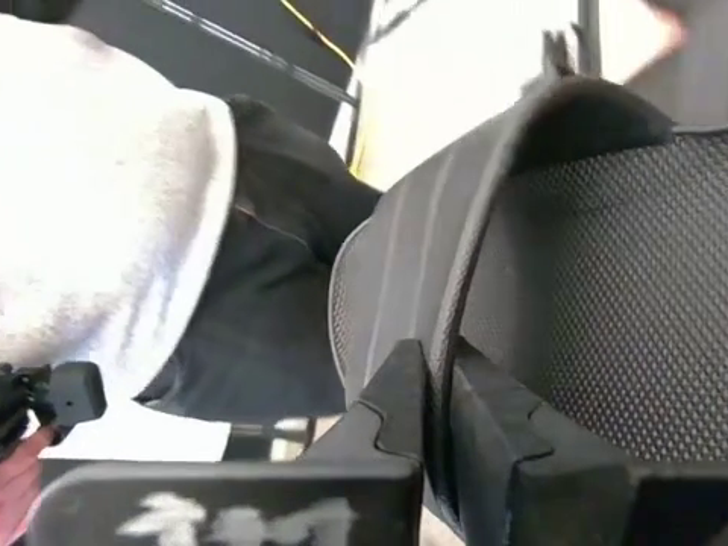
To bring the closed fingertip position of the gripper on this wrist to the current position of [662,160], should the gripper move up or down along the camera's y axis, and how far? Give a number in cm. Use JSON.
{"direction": "up", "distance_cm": 5.4}

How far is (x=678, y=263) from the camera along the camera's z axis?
139 mm

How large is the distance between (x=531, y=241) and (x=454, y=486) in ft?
0.326

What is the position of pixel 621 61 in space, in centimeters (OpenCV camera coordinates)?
(14.0, -11.5, 26.0)

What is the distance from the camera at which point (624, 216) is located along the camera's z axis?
0.151 meters

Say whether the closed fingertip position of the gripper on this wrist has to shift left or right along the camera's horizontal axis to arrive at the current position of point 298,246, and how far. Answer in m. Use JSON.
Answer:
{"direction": "left", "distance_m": 0.097}

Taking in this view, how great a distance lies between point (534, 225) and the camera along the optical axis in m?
0.164

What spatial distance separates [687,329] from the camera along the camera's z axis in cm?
13.3

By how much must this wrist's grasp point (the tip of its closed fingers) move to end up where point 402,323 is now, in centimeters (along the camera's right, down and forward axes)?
(-0.6, -0.8, 0.3)

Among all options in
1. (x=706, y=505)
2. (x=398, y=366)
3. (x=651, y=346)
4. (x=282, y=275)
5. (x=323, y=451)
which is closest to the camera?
(x=706, y=505)

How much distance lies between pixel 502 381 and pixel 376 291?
0.191 feet

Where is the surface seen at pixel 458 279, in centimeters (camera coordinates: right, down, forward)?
(1.8, 0.1, 9.4)

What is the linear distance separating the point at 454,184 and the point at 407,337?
3.6cm

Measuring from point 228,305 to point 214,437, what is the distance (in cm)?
125.8

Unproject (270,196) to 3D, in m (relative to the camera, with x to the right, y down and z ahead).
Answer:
(-0.115, -0.095, 0.613)

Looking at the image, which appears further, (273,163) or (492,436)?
(273,163)

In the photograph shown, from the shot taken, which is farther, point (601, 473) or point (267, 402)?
point (267, 402)

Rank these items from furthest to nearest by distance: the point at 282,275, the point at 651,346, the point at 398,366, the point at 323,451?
1. the point at 282,275
2. the point at 651,346
3. the point at 398,366
4. the point at 323,451

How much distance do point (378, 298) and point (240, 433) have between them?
177.8cm

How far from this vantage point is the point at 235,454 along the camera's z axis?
5.552 feet

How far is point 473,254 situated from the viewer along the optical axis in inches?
3.72

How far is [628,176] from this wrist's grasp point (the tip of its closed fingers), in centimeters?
9.6

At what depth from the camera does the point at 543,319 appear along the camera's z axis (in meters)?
0.157

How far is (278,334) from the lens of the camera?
60.3 centimetres

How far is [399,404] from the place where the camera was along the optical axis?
7.2 cm

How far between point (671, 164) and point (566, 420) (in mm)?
117
